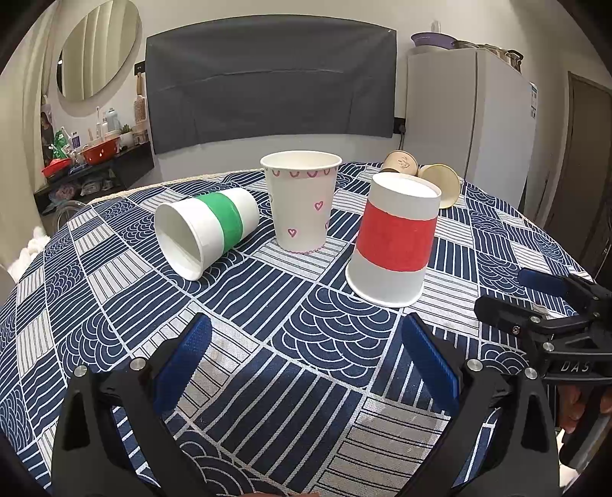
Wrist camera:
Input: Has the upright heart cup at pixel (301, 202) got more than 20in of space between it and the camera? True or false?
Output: False.
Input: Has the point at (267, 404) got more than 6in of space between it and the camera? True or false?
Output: False.
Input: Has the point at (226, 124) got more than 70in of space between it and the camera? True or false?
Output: False.
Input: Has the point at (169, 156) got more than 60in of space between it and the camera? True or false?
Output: False.
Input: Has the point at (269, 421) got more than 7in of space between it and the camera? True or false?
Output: False.
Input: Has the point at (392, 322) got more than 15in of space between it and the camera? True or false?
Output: False.
